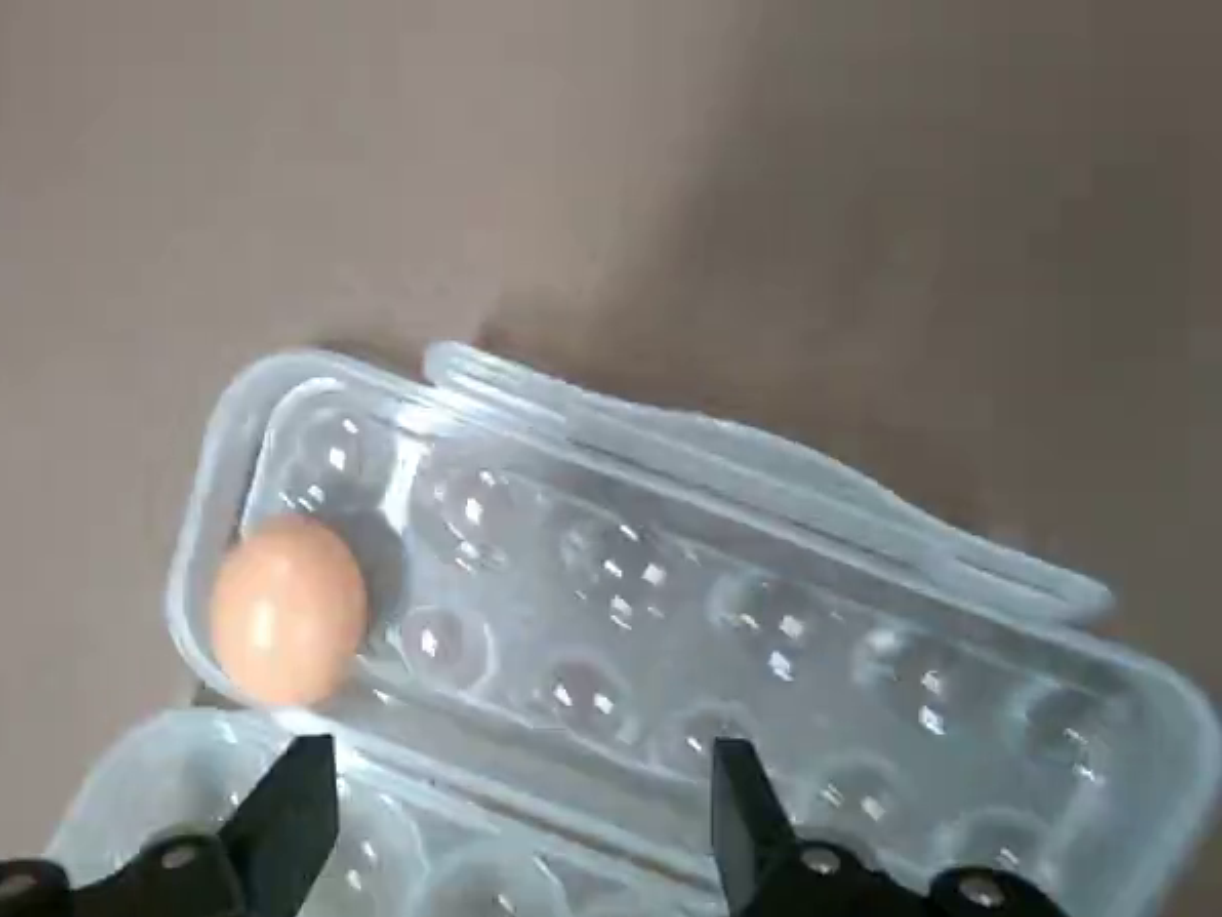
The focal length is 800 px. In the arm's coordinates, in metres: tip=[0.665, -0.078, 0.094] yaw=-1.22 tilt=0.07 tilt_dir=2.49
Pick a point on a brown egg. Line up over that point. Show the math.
Brown egg: pixel (290, 614)
Spot straight below the gripper: (566, 615)
Error right in the image ≈ -0.071 m
Error up in the image ≈ 0.011 m
Image right, in the arm's axes = (cos(yaw), sin(yaw)) = (cos(-1.22), sin(-1.22)) = (0.344, -0.939)
Image up, in the arm's axes = (-sin(yaw), cos(yaw)) = (0.939, 0.344)
Move = error right × image right + error up × image up = -0.071 × (0.344, -0.939) + 0.011 × (0.939, 0.344) = (-0.014, 0.070) m
Goal = tip + move = (0.665, -0.078) + (-0.014, 0.070) = (0.651, -0.008) m
Distance to move = √((-0.014)² + 0.070²) = 0.071 m
Lined up before moving (within 0.02 m)? 0.071 ≥ 0.02, so no
